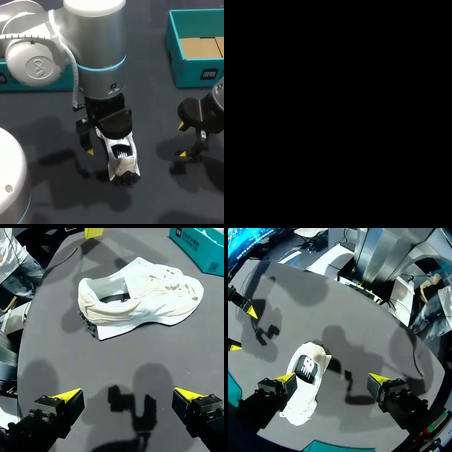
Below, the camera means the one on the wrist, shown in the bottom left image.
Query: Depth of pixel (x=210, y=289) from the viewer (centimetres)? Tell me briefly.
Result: It's about 28.3cm away.
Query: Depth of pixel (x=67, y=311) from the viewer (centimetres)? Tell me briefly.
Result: It's about 31.1cm away.
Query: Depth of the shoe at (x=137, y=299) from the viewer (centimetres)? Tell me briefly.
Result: It's about 18.7cm away.
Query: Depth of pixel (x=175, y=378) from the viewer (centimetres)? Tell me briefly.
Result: It's about 20.9cm away.
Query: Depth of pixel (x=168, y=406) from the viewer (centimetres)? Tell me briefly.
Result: It's about 19.0cm away.
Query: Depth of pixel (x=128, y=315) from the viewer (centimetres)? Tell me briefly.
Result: It's about 21.2cm away.
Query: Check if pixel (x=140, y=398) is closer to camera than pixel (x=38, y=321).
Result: Yes
